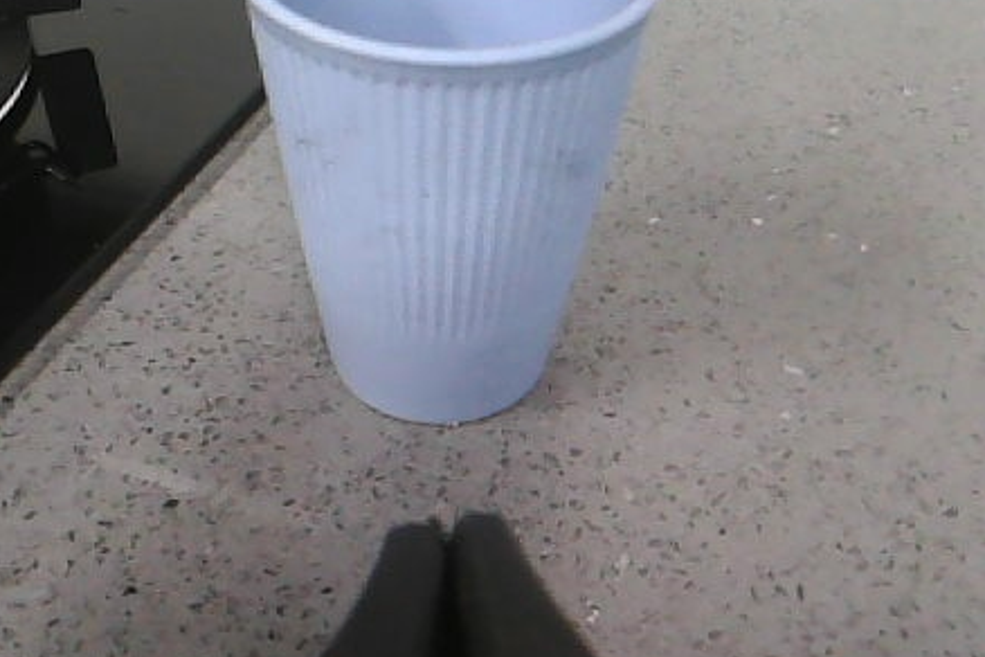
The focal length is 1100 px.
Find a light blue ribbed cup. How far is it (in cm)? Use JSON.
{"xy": [450, 16], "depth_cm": 25.8}
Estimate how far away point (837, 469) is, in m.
0.255
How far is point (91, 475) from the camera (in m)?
0.247
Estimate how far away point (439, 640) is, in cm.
9.0
